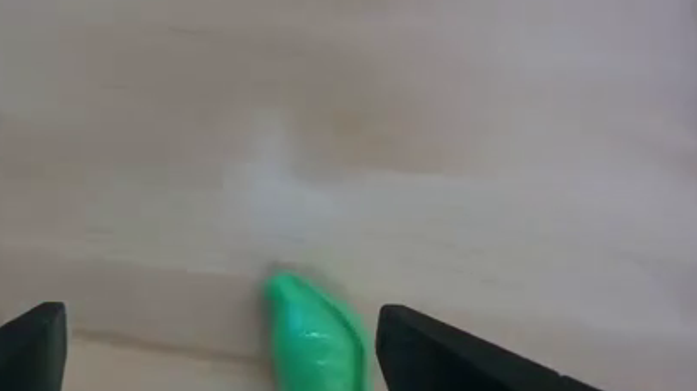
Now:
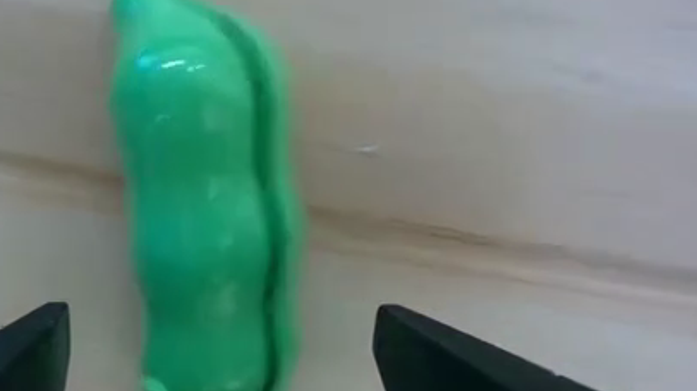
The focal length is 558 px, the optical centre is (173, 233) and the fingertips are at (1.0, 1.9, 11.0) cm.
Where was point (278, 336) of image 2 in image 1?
out of view
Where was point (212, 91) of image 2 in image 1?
[332, 346]
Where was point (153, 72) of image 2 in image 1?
[301, 339]
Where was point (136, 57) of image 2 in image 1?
[290, 328]
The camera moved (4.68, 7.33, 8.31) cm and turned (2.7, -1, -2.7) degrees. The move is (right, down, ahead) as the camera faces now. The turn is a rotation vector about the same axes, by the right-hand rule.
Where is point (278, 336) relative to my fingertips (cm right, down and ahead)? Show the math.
Same point in image 1: out of view, so can't triangulate
Depth ≈ 12.5 cm
Right of the camera = (x - centre x) × depth / focal length = (278 - 173) × 12.5 / 558 = 2.4 cm
Down from the camera = (y - centre y) × depth / focal length = (336 - 233) × 12.5 / 558 = 2.3 cm
Offset = (right, down, depth) - fingertips = (2.4, 2.3, 12.5) - (1.0, 1.9, 11.0) = (1.4, 0.4, 1.5) cm
Would closing now pinch that exact spot? maybe
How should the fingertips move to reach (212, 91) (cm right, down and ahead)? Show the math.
Same point in image 1: (332, 346)
Lens distortion: small
With the camera's turn undone = (332, 346) rotated by (-2.7, 1, 2.7) degrees = (338, 382)
Parallax in y = 382 - 91 = 291 px
Pixels from centre = 382 - 233 = 149 px
Depth = (focal length × move down - pixels from centre × move ahead) / parallax = (558 × 7.33 - 149 × 8.31) / 291 = (4090.14 - 1238.19) / 291 = 2851.95 / 291 = 9.8 cm
Right of the camera = (x - centre x) × depth / focal length = (212 - 173) × 9.8 / 558 = 0.7 cm
Down from the camera = (y - centre y) × depth / focal length = (91 - 233) × 9.8 / 558 = -2.5 cm
Offset = (right, down, depth) - fingertips = (0.7, -2.5, 9.8) - (1.0, 1.9, 11.0) = (-0.3, -4.4, -1.2) cm
Would closing now pinch that exact spot? no
